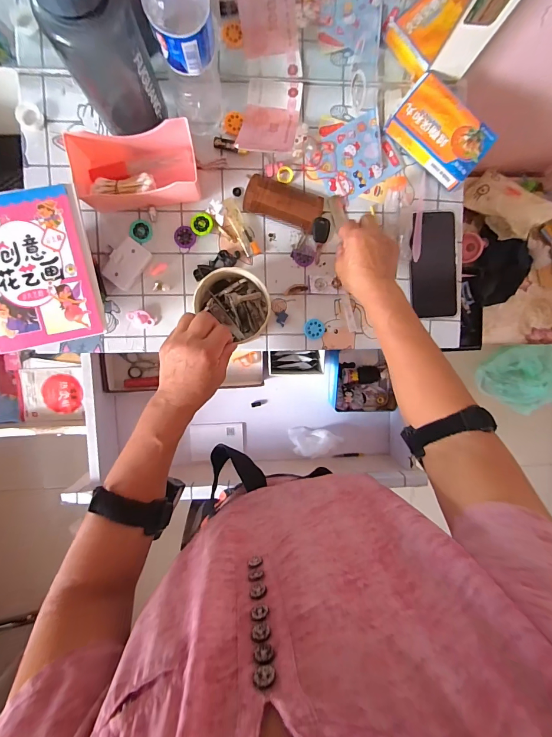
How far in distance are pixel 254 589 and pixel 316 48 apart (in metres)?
0.677

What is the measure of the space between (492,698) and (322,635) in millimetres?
88

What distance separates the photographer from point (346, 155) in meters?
0.496

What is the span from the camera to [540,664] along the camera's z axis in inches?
6.60

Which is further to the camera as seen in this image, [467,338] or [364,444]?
[467,338]

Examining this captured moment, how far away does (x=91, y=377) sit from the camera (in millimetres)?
546

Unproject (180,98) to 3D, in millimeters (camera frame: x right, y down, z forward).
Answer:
(-125, -350, 434)

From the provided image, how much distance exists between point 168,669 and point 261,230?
487mm

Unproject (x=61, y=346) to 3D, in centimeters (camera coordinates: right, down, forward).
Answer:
(-31.1, -3.1, 48.5)

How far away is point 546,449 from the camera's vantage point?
147.6 centimetres

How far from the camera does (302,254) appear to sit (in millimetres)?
498

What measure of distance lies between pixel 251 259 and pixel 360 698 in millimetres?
470

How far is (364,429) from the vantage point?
672mm

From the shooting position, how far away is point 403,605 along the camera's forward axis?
8.54 inches

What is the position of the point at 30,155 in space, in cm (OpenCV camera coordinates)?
(-34.5, -29.9, 46.9)

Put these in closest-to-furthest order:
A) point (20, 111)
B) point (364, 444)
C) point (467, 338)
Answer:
point (20, 111)
point (364, 444)
point (467, 338)

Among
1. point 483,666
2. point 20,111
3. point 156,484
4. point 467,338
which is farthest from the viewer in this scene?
point 467,338

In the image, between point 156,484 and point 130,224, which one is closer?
point 156,484

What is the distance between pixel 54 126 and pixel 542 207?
96.5cm

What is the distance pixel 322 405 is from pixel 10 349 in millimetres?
497

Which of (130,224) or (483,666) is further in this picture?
(130,224)

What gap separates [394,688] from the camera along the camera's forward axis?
0.173m

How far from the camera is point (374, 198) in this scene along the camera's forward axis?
0.504m
